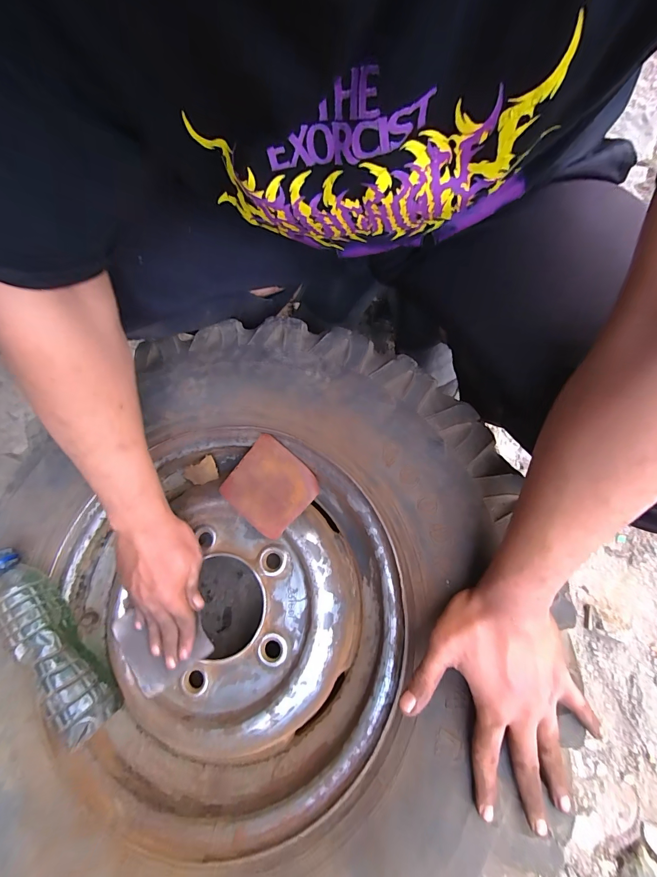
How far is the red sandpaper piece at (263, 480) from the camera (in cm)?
46.4
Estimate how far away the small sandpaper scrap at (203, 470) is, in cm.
51.5
